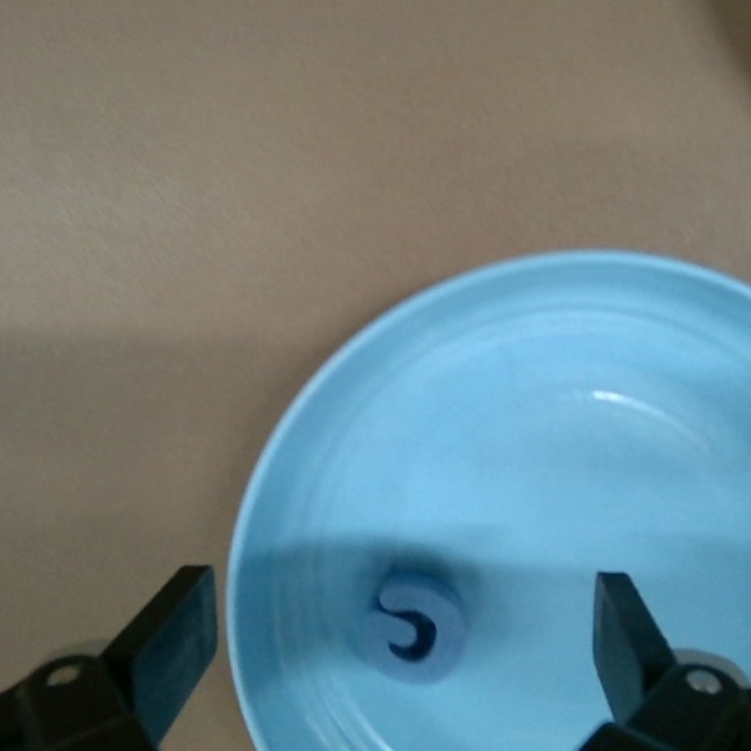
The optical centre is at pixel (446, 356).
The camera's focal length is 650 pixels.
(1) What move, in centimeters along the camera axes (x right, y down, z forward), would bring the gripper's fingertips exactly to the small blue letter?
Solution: (0.1, 1.8, 3.0)
